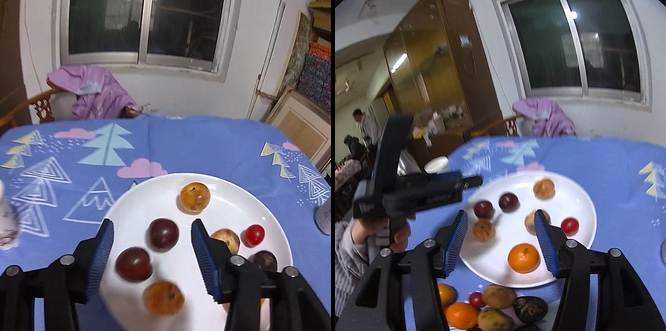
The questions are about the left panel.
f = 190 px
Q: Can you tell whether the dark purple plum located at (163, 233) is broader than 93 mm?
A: no
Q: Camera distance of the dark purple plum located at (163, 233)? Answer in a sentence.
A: Its depth is about 212 mm.
